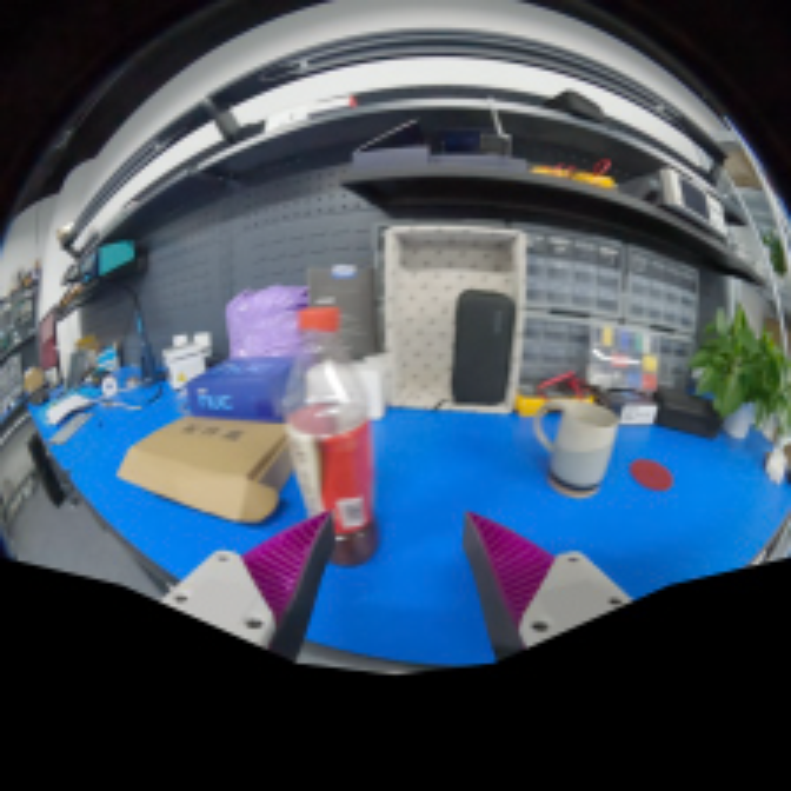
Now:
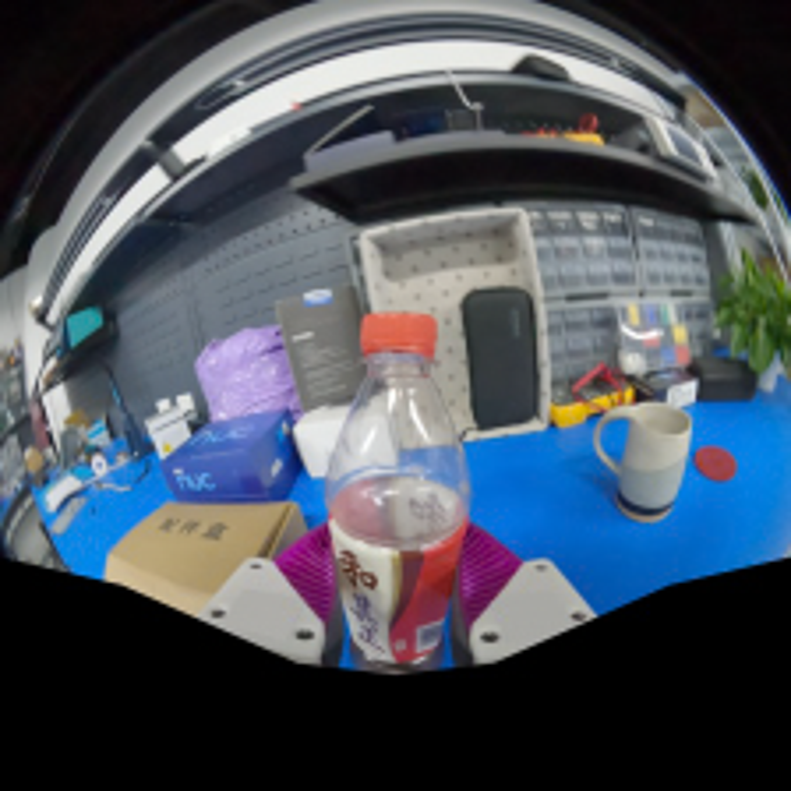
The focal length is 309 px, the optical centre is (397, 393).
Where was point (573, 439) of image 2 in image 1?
[529, 426]
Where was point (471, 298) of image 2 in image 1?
[466, 295]
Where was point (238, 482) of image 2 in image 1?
[253, 405]
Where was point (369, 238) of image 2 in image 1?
[393, 233]
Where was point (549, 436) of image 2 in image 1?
[510, 419]
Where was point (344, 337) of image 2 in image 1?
[359, 307]
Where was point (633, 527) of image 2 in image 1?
[556, 496]
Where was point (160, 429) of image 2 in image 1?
[176, 360]
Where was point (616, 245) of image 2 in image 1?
[605, 275]
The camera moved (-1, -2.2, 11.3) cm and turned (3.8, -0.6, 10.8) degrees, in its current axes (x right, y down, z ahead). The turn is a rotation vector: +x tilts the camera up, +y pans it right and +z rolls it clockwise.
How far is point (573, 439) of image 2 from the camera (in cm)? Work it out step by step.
Match in image 1: (529, 426)
Lens distortion: too large to triangulate
Depth ≈ 41.4 cm
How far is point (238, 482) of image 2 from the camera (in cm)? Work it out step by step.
Match in image 1: (253, 405)
Lens distortion: too large to triangulate
Depth ≈ 36.7 cm
